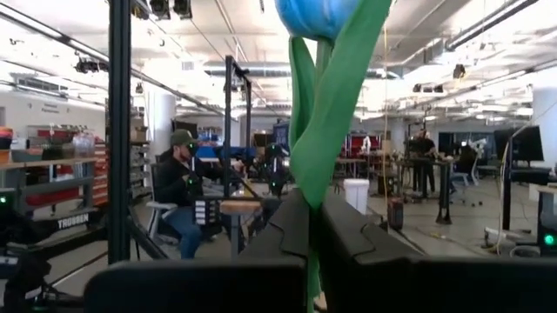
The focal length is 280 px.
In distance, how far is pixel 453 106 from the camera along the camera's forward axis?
194.80 inches

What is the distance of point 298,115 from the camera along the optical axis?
10.6cm

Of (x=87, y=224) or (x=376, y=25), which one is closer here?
(x=376, y=25)

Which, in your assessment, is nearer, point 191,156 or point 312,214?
point 312,214

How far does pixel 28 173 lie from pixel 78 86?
2138mm

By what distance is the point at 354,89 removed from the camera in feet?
0.272

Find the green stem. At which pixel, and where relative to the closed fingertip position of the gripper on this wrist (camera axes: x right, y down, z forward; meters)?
(324,122), offset (0.004, -0.028, -0.023)

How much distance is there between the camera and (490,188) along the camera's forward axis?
4853 millimetres

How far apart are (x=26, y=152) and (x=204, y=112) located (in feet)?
8.437

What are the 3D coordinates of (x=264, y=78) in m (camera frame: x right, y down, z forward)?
(-0.230, -1.283, 4.773)

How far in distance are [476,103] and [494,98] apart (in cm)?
28.5

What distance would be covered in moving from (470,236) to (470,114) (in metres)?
2.391

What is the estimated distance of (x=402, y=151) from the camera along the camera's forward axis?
16.421ft

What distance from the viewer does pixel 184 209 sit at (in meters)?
2.298

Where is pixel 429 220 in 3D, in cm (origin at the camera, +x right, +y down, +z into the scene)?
(226.4, 98.4, 418.5)

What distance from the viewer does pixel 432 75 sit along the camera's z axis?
16.262ft

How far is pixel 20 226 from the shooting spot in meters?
0.621

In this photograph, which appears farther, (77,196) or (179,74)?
(179,74)
